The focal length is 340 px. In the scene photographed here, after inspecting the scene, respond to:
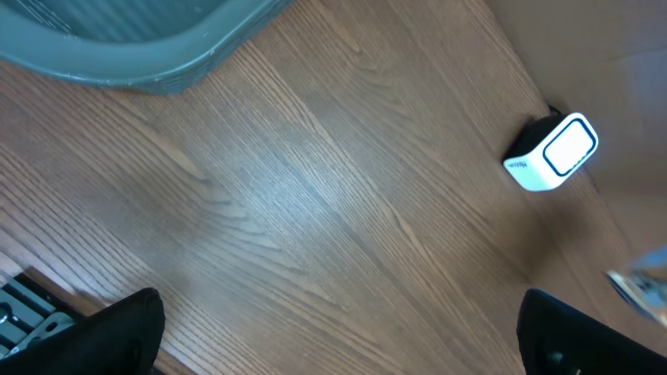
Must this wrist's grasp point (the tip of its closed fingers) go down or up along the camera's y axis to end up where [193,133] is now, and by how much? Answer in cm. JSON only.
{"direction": "up", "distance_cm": 10.1}

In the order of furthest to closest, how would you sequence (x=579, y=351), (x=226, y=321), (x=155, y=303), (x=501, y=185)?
(x=501, y=185) > (x=226, y=321) > (x=155, y=303) > (x=579, y=351)

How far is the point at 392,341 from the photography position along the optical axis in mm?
530

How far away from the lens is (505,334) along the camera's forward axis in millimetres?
622

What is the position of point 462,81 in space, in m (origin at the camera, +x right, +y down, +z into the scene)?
(0.212, -0.179, 0.564)

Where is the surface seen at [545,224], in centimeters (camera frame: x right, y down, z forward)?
(40.8, 6.9, 65.2)

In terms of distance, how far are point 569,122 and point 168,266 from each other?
631 mm

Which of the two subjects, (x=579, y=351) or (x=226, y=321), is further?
(x=226, y=321)

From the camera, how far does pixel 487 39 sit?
581 millimetres

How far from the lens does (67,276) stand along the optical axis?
0.37 m

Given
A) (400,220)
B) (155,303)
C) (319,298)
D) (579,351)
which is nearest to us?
(579,351)

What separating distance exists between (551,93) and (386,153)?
1.199 ft

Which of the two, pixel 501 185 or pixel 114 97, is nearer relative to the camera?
pixel 114 97

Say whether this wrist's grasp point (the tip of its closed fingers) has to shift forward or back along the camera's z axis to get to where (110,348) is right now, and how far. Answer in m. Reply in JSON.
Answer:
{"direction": "back", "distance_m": 0.022}

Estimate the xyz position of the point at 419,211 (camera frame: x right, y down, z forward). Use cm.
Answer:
(13.4, 3.7, 54.1)

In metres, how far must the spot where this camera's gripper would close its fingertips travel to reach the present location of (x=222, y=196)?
0.36

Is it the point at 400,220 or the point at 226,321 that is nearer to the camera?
the point at 226,321

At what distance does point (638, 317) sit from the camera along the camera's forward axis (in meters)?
0.78

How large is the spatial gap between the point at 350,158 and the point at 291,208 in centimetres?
11.3

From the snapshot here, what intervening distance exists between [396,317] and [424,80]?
0.38 metres

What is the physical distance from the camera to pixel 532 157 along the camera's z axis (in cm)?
55.2

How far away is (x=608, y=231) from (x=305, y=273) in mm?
681

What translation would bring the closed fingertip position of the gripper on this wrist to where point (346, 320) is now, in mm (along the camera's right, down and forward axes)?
(17, 161, 404)

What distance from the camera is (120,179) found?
0.39 metres

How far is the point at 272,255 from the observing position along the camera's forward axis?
1.496ft

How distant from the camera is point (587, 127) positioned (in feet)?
1.80
